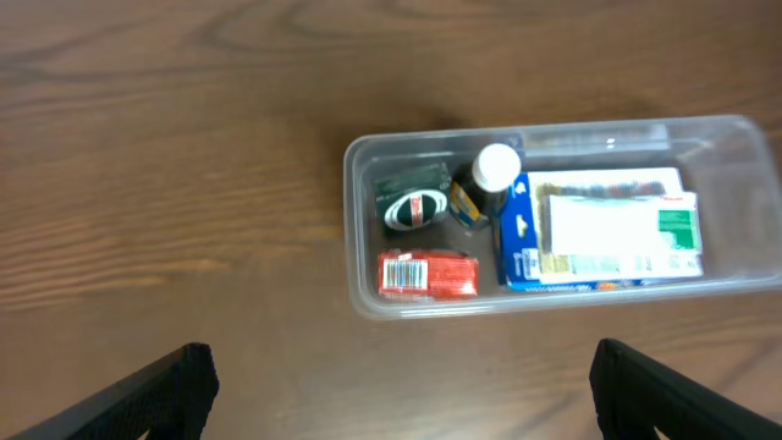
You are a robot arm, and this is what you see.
**Question:** How far is the red packet from me, looking through this camera (meters)? Return JSON.
**Answer:** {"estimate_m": 0.283}

**Question:** gripper has to go right for the red packet? Return JSON.
**Answer:** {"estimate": true}

